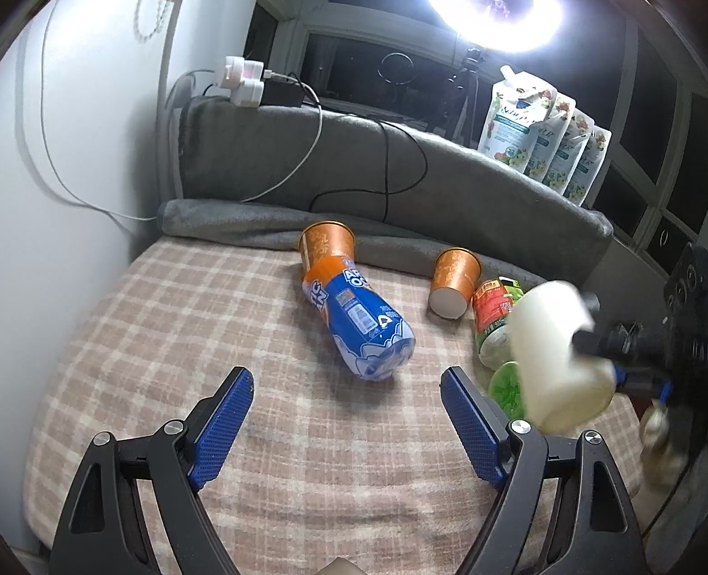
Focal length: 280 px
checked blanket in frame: YES.
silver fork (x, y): Not in the image.
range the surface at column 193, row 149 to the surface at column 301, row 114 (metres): 0.177
